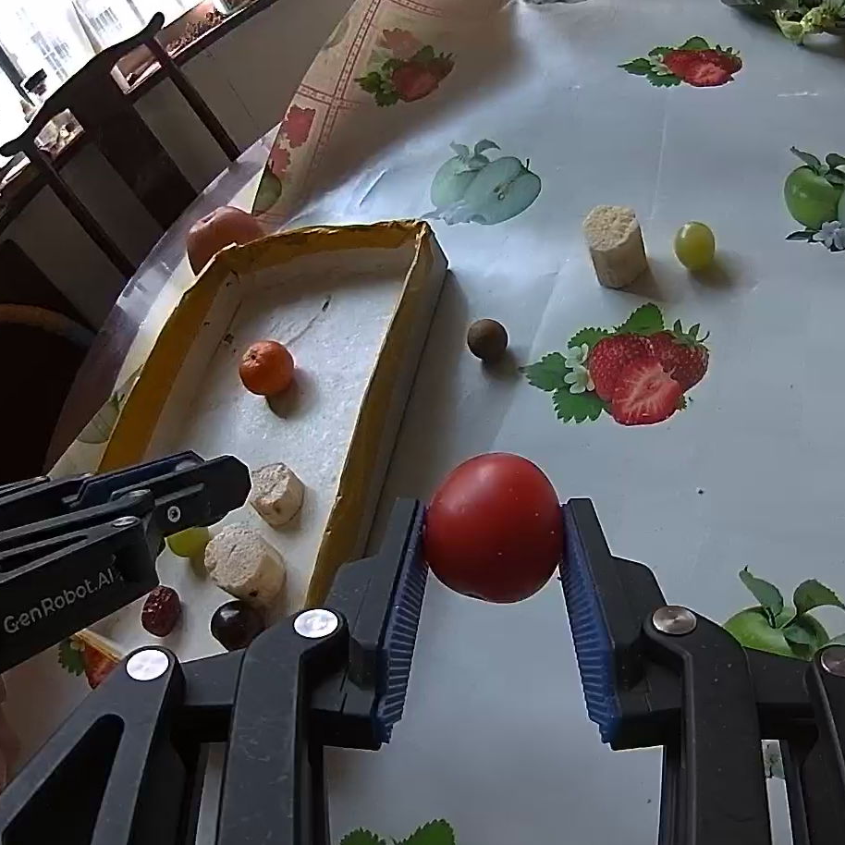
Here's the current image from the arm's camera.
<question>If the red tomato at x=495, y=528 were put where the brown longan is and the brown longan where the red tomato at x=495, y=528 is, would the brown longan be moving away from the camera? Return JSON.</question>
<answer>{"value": "no"}</answer>
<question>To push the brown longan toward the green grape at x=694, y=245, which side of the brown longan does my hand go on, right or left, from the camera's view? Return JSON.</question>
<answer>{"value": "left"}</answer>
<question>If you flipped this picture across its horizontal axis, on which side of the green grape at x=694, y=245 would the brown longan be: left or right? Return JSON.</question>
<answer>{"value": "left"}</answer>
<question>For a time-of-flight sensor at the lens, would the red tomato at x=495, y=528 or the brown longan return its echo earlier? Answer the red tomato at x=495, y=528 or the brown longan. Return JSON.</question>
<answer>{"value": "the red tomato"}</answer>
